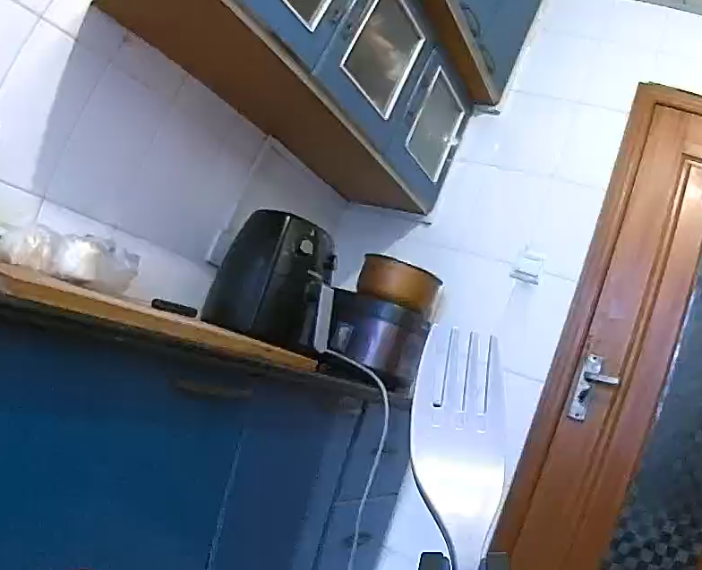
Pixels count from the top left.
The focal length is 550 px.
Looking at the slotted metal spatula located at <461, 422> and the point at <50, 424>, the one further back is the point at <50, 424>.
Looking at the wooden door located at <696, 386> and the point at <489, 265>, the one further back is the point at <489, 265>.
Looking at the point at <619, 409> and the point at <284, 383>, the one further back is the point at <619, 409>.
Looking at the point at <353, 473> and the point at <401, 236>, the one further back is the point at <401, 236>.
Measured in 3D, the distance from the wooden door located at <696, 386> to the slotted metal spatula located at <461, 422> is 138 cm.
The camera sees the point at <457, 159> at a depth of 171 cm.
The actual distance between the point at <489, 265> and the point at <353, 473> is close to 73 cm.
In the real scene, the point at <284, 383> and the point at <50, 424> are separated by 44 cm, point to point.
